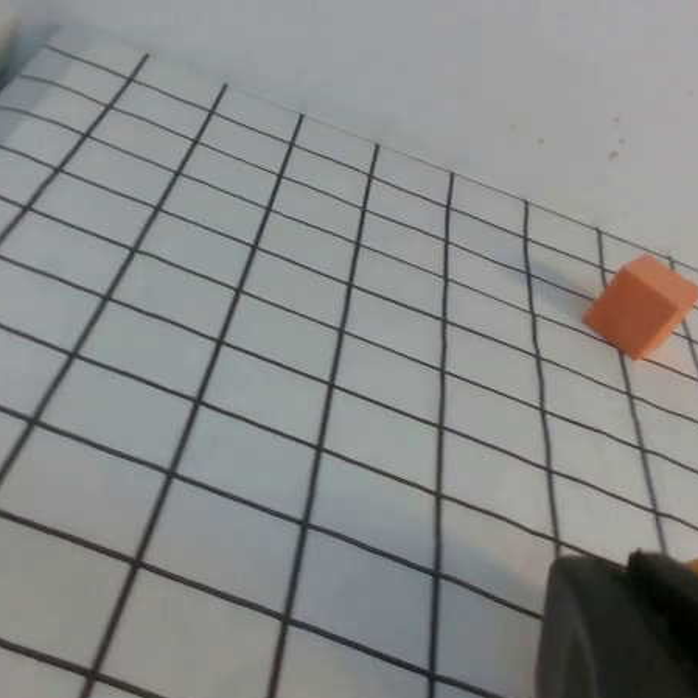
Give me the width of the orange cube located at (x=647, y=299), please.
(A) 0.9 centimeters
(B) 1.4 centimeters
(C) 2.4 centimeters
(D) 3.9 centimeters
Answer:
D
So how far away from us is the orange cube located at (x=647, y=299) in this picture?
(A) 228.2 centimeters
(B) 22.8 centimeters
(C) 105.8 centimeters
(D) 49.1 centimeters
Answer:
D
